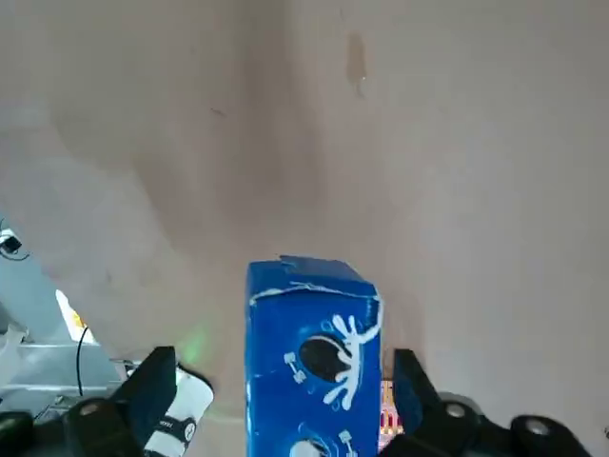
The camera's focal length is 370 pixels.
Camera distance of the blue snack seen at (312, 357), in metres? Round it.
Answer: 0.15 m, roughly.
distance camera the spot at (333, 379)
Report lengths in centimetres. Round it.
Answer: About 15 cm from the camera.
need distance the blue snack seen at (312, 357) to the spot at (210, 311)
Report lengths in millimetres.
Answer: I'd say 658 mm.
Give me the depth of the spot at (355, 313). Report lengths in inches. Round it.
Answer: Roughly 6 in from the viewpoint.
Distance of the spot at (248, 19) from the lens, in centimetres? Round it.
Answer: Depth: 45 cm.
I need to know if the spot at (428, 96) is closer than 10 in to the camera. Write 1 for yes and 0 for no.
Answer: 0
